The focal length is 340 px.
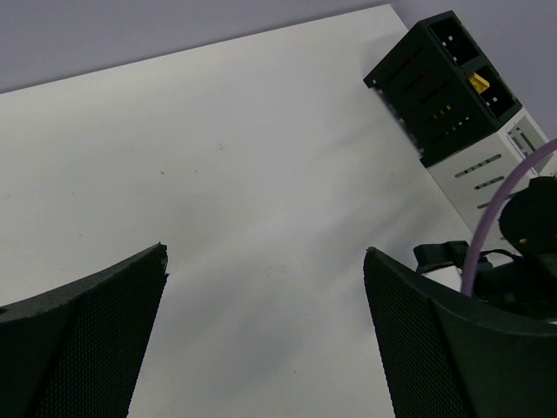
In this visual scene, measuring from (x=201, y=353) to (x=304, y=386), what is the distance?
4.81 inches

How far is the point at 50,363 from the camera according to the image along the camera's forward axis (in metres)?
0.074

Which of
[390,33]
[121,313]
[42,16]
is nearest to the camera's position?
[121,313]

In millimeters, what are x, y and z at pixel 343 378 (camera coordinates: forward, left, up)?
(399, -78, -197)

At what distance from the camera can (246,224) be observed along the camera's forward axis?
0.413m

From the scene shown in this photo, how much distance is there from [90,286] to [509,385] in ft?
0.328

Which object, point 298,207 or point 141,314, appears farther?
point 298,207

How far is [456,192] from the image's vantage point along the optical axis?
562 millimetres

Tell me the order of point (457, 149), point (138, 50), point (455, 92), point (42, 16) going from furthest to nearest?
point (457, 149), point (455, 92), point (138, 50), point (42, 16)

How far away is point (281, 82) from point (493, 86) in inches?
13.05

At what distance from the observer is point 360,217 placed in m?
0.487

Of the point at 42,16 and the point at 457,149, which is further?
the point at 457,149

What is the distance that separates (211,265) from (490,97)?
0.503m

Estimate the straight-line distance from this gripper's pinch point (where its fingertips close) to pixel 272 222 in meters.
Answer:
0.278

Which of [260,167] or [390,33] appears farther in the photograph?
[390,33]

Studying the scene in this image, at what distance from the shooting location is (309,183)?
470 mm

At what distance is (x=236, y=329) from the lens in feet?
1.207

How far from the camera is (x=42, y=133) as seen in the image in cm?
35.2

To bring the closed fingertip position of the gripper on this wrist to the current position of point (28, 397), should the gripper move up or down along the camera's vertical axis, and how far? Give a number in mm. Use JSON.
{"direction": "down", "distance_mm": 21}

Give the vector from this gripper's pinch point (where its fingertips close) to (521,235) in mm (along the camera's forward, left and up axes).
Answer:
(89, -179, 0)

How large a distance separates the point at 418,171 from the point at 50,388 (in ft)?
1.909

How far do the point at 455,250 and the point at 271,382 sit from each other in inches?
9.55

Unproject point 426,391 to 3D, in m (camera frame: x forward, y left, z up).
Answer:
(0.085, -0.038, -0.046)

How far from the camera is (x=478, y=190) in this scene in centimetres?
53.3

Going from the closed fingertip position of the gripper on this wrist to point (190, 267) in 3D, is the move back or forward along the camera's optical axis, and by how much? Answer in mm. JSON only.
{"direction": "forward", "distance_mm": 220}

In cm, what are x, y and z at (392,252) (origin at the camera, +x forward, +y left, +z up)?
(49.1, -16.7, -6.0)

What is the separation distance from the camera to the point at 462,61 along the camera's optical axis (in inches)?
21.30
